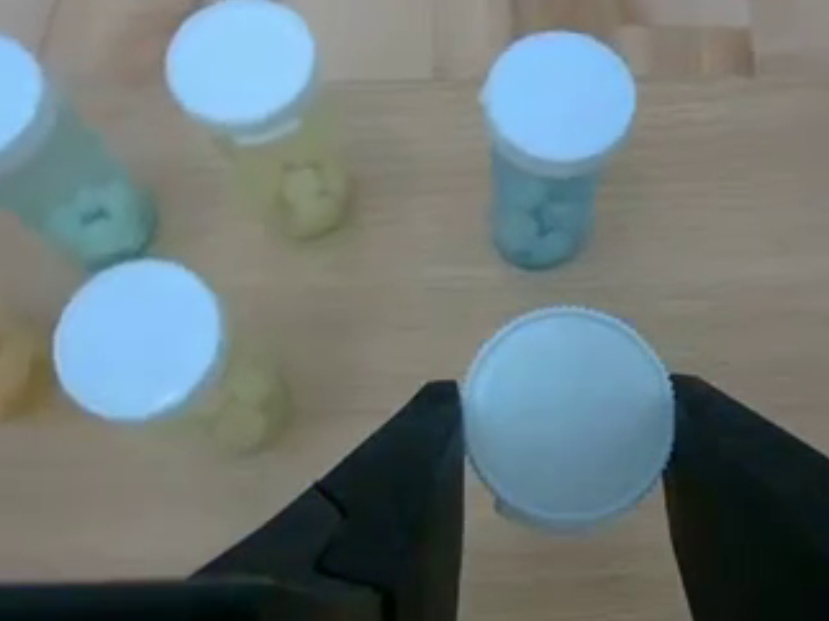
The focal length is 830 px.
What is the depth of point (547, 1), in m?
0.28
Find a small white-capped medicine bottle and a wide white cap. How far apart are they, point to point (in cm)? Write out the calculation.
Small white-capped medicine bottle: pixel (242, 60), depth ≈ 14.7 cm
Wide white cap: pixel (139, 345), depth ≈ 13.0 cm
Difference in the image plane ≈ 5.0 cm
Depth difference = 14.7 − 13.0 = 1.7 cm
Total distance = √(difference in the image plane² + depth difference²) = √(5.0² + 1.7²) = 5.3 cm
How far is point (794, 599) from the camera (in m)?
0.07
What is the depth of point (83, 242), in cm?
18.9
